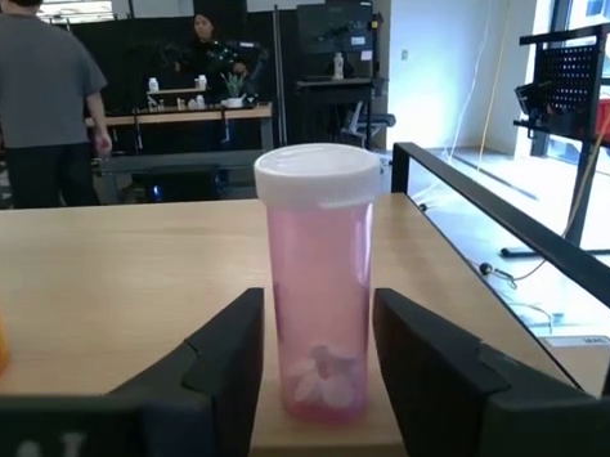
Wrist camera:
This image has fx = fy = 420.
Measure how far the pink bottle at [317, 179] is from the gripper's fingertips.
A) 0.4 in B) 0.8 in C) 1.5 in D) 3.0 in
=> C
